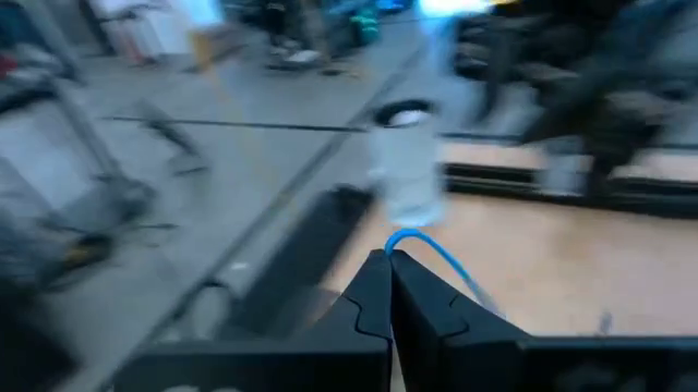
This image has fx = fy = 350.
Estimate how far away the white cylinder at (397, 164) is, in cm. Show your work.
Actual span ≈ 9.4 cm
Endpoints: (376, 167), (437, 160)
Apparent span = √((437 - 376)² + (167 - 160)²) = 61 px
Distance from the camera = focal length · actual span / apparent span = 350 · 9.4 / 61 = 53.9 cm
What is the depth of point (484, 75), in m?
0.285
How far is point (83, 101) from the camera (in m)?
4.675
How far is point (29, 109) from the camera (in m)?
2.135
